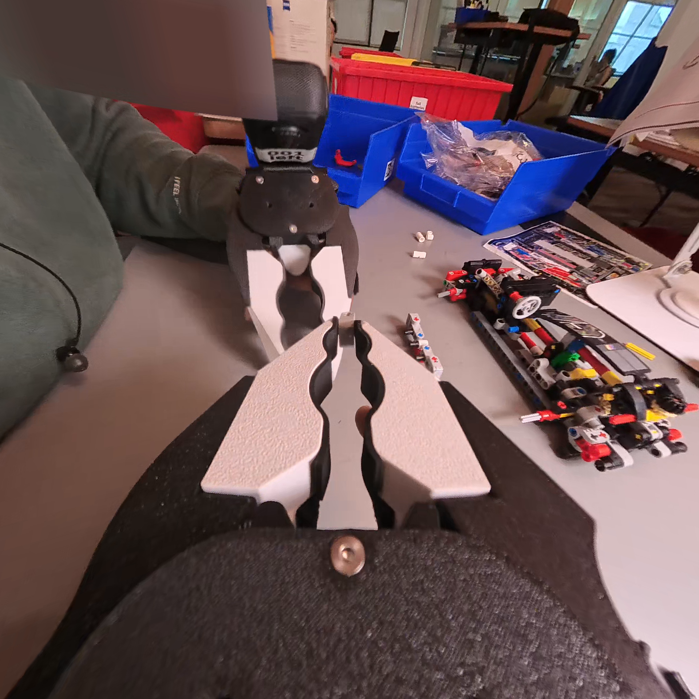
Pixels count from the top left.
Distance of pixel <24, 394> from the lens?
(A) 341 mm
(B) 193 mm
B

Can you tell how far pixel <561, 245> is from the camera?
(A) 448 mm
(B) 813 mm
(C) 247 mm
A

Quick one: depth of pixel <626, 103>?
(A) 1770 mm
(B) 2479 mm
B

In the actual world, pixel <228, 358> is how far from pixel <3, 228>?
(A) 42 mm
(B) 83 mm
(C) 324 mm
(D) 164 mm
D

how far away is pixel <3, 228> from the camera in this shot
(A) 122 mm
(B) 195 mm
B

